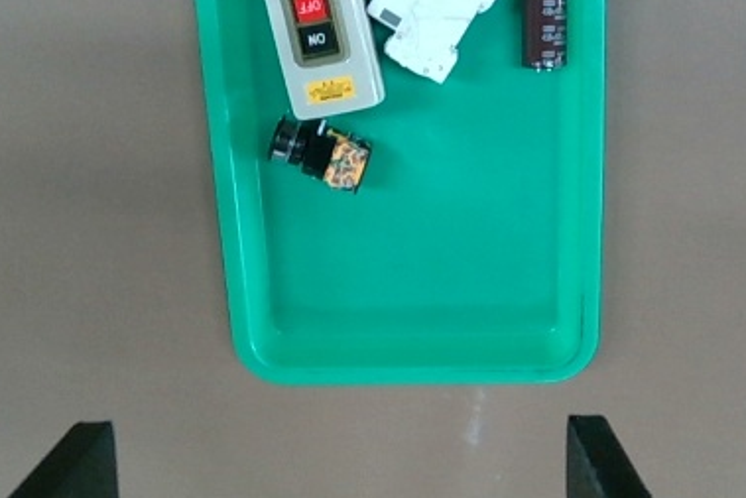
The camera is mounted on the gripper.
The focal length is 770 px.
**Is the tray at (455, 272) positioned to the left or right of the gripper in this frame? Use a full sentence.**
Horizontally, the tray at (455, 272) is offset from the gripper to the right.

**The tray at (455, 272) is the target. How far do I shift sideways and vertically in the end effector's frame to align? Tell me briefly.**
Move 2.2 in right and 2.6 in down.

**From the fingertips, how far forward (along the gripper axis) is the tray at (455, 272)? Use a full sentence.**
The forward offset of the tray at (455, 272) from the gripper's fingertips along the gripper's pointing direction is 15.4 in.

